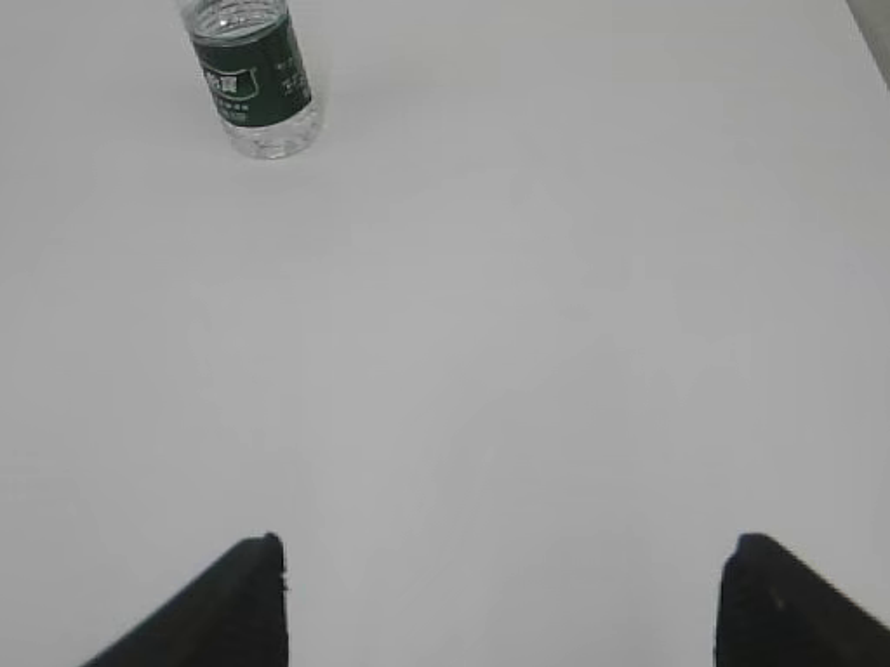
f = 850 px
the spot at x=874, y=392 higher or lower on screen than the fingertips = higher
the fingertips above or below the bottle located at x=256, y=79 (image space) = below
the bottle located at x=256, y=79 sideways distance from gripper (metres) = left: 0.13
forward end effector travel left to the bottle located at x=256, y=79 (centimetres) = 43
